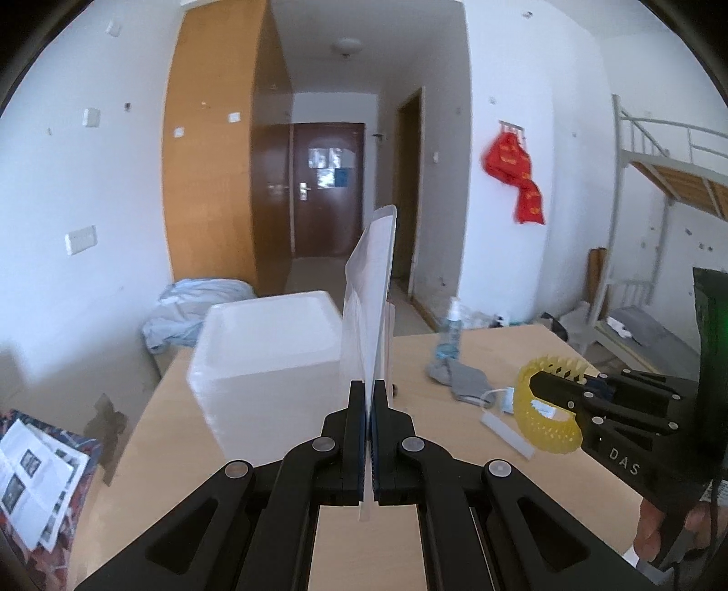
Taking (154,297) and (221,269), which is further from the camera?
(221,269)

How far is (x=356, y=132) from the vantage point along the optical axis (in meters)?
3.345

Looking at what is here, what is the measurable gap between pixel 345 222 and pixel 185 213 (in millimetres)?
2805

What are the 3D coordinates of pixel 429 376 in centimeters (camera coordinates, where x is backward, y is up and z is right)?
(-49.1, -10.8, 11.7)

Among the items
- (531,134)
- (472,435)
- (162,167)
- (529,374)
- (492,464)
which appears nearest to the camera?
(492,464)

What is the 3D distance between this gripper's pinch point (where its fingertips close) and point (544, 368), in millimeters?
120

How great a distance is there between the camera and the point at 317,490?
65 mm

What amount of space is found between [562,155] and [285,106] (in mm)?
2705

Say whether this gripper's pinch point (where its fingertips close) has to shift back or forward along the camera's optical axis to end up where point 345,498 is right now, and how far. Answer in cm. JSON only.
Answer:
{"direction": "back", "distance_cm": 6.5}

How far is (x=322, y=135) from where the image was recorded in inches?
129.80

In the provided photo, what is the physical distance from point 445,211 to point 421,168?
61.6cm

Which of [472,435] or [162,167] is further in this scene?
[162,167]

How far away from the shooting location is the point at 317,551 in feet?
0.688

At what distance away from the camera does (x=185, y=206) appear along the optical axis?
51.32 inches

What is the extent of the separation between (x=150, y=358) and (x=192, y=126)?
1.334 metres

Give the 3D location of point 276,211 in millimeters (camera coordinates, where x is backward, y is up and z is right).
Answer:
(-2392, 985, -824)

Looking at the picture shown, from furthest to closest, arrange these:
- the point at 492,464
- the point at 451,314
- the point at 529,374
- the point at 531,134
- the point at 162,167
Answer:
the point at 531,134
the point at 162,167
the point at 451,314
the point at 529,374
the point at 492,464

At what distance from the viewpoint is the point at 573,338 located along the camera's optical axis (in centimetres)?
163.5

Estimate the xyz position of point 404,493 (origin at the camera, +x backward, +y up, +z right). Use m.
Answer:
(-0.065, -0.048, 0.011)

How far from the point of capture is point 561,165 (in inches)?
56.17

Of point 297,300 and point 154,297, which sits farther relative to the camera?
point 154,297

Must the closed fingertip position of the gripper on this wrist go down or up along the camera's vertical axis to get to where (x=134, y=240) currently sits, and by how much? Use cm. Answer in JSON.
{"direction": "up", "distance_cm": 41.9}

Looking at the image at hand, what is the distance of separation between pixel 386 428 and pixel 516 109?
2019mm

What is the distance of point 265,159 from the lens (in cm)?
167.1

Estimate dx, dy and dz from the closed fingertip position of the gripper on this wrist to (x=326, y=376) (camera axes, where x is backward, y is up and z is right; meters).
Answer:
(-0.135, -0.023, -0.037)

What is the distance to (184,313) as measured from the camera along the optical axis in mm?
1206

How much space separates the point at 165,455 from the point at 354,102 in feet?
14.195
